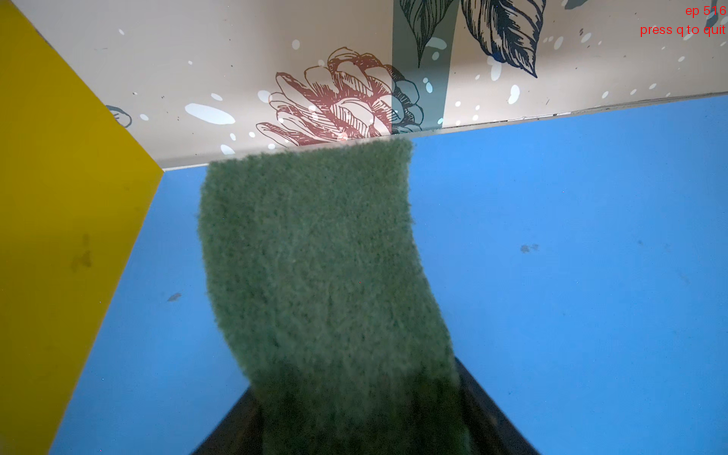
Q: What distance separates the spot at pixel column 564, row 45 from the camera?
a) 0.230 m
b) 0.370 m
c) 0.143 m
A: b
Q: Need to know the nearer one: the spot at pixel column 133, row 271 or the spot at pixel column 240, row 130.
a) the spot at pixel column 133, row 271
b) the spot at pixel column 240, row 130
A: a
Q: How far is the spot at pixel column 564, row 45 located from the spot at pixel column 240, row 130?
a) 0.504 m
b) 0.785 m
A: a
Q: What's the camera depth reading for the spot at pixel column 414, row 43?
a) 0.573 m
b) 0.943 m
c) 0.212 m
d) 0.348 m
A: d
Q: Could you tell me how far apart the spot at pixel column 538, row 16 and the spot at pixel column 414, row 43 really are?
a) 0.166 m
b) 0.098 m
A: a
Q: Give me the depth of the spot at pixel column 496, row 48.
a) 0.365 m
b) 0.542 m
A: a
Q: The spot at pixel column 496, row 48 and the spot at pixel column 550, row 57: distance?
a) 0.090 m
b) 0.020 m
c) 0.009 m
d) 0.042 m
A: a
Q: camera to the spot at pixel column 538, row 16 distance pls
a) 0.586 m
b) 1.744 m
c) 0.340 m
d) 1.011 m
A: c
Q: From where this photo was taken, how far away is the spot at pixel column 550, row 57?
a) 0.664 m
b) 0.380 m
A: b
